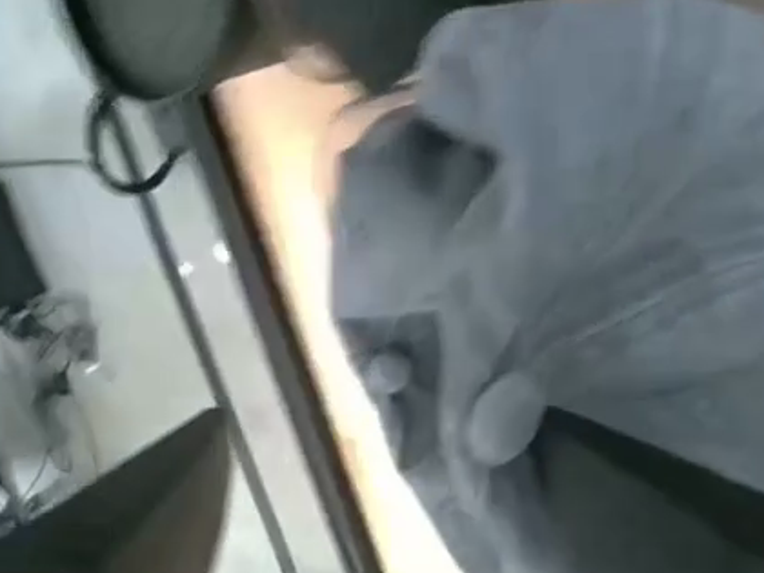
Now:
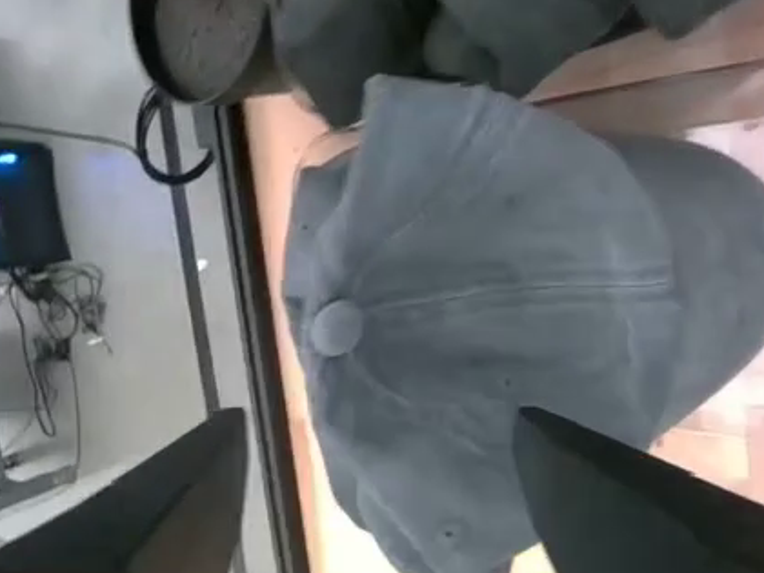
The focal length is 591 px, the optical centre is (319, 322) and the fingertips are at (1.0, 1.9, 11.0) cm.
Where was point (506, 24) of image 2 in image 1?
out of view
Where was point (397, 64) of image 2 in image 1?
out of view
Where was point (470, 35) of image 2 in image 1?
out of view
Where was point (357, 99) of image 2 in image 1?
[410, 48]
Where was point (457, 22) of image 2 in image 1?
out of view
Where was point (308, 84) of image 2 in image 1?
[331, 41]
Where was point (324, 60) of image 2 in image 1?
[355, 5]
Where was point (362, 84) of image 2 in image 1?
[431, 26]
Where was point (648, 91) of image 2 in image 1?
out of view
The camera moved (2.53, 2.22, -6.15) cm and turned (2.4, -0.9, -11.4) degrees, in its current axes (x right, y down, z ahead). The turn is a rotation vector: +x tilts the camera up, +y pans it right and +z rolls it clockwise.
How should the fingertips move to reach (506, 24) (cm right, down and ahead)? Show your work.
Same point in image 1: out of view, so can't triangulate
Depth ≈ 16.8 cm
Right of the camera ≈ 5.4 cm
Down from the camera ≈ -8.6 cm
From the fingertips = (right, down, depth) - fingertips = (5.4, -8.6, 16.8) - (1.0, 1.9, 11.0) = (4.4, -10.5, 5.8) cm
Would closing now pinch that exact spot? no
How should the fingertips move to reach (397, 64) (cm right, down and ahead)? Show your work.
Same point in image 1: out of view, so can't triangulate
Depth ≈ 22.6 cm
Right of the camera = (x - centre x) * depth / focal length = (397 - 319) * 22.6 / 591 = 3.0 cm
Down from the camera = (y - centre y) * depth / focal length = (64 - 322) * 22.6 / 591 = -9.9 cm
From the fingertips = (right, down, depth) - fingertips = (3.0, -9.9, 22.6) - (1.0, 1.9, 11.0) = (2.0, -11.8, 11.6) cm
Would closing now pinch that exact spot? no
